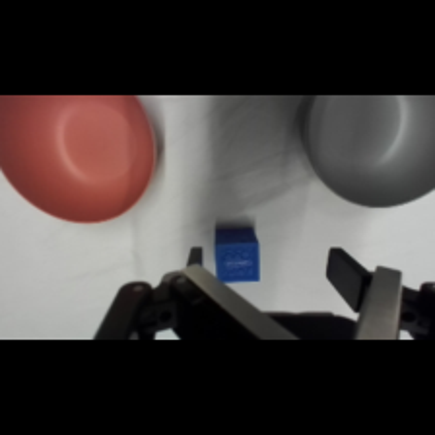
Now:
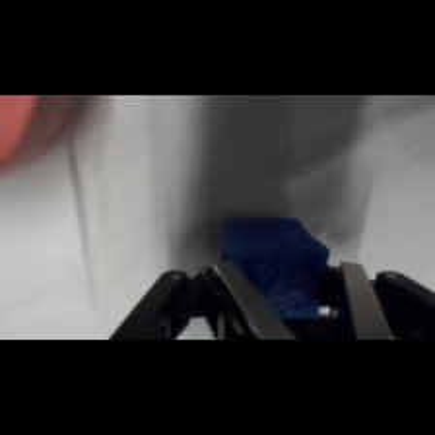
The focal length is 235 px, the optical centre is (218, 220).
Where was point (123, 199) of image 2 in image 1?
[165, 218]
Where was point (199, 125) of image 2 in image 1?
[206, 184]
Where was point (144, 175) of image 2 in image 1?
[177, 207]
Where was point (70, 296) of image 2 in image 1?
[132, 269]
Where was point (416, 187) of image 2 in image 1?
[314, 216]
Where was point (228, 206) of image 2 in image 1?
[219, 223]
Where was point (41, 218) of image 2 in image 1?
[121, 226]
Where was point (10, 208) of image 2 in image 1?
[106, 221]
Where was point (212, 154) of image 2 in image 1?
[212, 198]
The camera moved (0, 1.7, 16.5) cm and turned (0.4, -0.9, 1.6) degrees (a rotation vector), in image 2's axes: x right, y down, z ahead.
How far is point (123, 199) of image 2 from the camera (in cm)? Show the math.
Same point in image 1: (165, 218)
Lens distortion: small
Without the rotation = (165, 218) rotated by (-0.4, 0.9, -1.6) degrees = (169, 221)
Shift in x = 169 - 123 = 46 px
Pixels from centre = 169 - 218 = -49 px
Depth = (focal length · move right - pixels from centre · move ahead) / shift = (235 · 0 - (-49) · 16.5) / 46 = (0 - (-808.5)) / 46 = 808.5 / 46 = 17.6 cm
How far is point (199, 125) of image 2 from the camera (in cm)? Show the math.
Same point in image 1: (206, 184)
Lens distortion: small
Without the rotation = (206, 184) rotated by (-0.4, 0.9, -1.6) degrees = (209, 186)
Shift in y = 186 - 125 = 61 px
Pixels from centre = 186 - 220 = -34 px
Depth = (focal length · move down - pixels from centre · move ahead) / shift = (235 · 1.7 - (-34) · 16.5) / 61 = (399.5 - (-561)) / 61 = 960.5 / 61 = 15.7 cm
